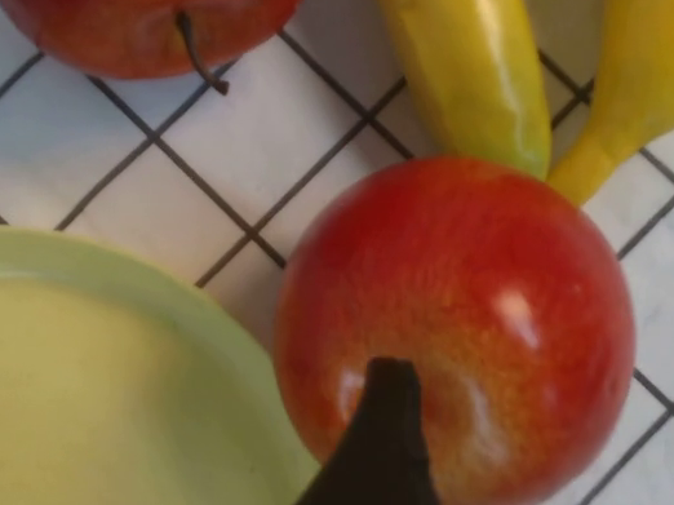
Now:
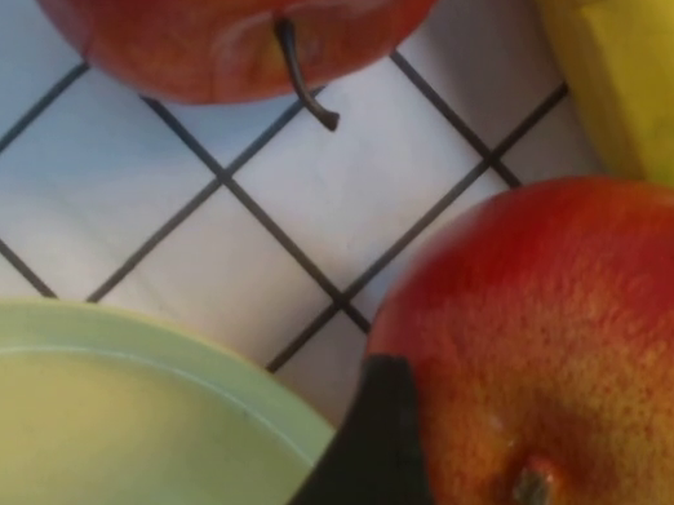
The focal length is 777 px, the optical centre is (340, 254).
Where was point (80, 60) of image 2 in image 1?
[36, 49]
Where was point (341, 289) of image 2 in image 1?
[251, 224]
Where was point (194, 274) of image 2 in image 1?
[131, 215]
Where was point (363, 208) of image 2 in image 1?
[265, 159]
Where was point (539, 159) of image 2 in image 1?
[401, 116]
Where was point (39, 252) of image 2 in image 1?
[7, 201]
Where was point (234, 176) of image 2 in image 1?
[161, 136]
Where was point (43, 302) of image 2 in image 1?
[9, 234]
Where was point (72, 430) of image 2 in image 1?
[36, 343]
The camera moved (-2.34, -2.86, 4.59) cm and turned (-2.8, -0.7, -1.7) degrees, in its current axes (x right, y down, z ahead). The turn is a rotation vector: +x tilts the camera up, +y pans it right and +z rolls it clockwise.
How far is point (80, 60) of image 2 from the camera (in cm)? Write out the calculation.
Match in image 1: (36, 49)
Lens distortion: small
With the camera's turn undone = (36, 49) rotated by (2.8, 0.7, 1.7) degrees = (49, 0)
Parallax in y = 0 − 60 = -60 px
Pixels from centre = 0 − 254 = -254 px
Depth = (focal length × move down − pixels from centre × move ahead) ÷ parallax = (777 × (-2.86) − (-254) × 4.59) ÷ (-60) = (-2222.22 − (-1165.86)) ÷ (-60) = -1056.36 ÷ (-60) = 17.6 cm
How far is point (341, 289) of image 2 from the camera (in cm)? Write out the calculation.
Match in image 1: (251, 224)
Lens distortion: small
With the camera's turn undone = (251, 224) rotated by (2.8, 0.7, 1.7) degrees = (262, 183)
Parallax in y = 183 − 289 = -106 px
Pixels from centre = 183 − 254 = -71 px
Depth = (focal length × move down − pixels from centre × move ahead) ÷ parallax = (777 × (-2.86) − (-71) × 4.59) ÷ (-106) = (-2222.22 − (-325.89)) ÷ (-106) = -1896.33 ÷ (-106) = 17.9 cm
